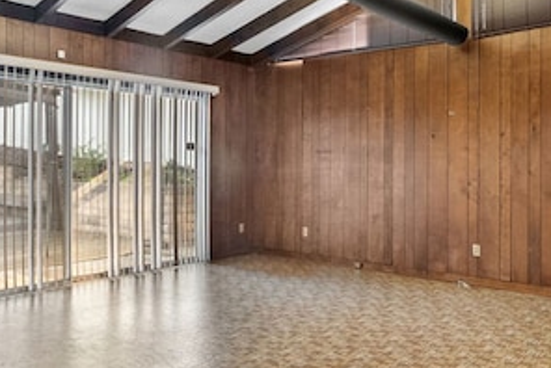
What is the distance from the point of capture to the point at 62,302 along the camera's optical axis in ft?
15.3

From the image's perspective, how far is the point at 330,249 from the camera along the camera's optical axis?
6716 millimetres

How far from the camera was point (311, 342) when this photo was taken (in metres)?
3.77

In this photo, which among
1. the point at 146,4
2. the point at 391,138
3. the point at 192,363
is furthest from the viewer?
the point at 391,138

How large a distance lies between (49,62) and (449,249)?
4.39m

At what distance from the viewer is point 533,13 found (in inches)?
205

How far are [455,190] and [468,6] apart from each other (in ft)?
6.16

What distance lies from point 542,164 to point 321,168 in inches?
96.3

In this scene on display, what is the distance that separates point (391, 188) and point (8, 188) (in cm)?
395

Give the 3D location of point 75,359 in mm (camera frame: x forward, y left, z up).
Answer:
(3338, 1243, -1081)

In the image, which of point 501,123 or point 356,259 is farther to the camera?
point 356,259

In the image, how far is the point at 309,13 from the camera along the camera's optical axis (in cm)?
634

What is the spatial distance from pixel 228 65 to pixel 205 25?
1077 millimetres

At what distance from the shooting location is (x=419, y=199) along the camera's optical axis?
5961 mm

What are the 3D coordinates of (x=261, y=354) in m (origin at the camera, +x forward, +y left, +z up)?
(3.54, 0.10, -1.09)

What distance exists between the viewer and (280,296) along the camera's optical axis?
505cm

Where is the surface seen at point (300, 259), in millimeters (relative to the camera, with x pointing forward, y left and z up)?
(6884, -295, -931)

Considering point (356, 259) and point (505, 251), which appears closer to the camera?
point (505, 251)

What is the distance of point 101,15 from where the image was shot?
5342 millimetres

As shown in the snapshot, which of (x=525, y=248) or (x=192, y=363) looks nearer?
(x=192, y=363)

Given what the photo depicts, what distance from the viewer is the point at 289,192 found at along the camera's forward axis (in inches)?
276

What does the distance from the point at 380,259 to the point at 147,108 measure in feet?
10.2

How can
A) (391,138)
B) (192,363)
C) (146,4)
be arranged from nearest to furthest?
(192,363), (146,4), (391,138)
